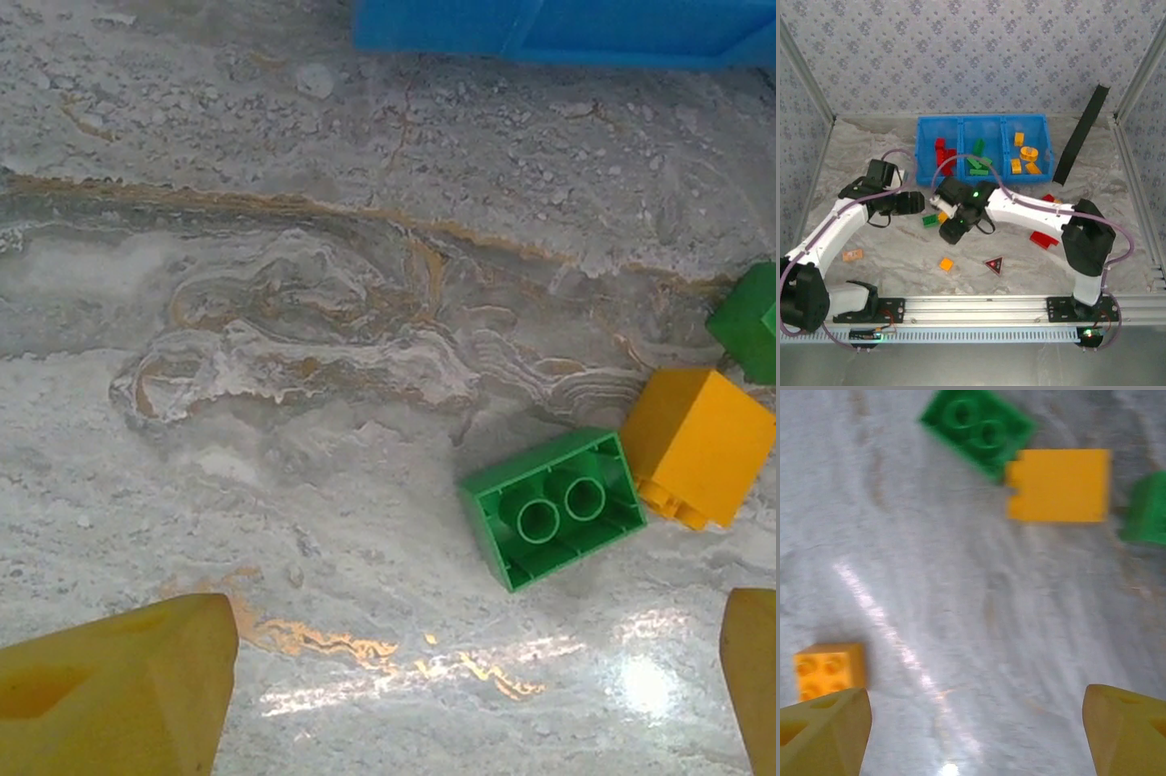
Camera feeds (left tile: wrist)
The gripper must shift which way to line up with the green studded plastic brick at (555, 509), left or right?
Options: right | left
right

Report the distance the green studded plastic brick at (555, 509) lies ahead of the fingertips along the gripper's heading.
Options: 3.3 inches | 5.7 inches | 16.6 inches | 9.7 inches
3.3 inches

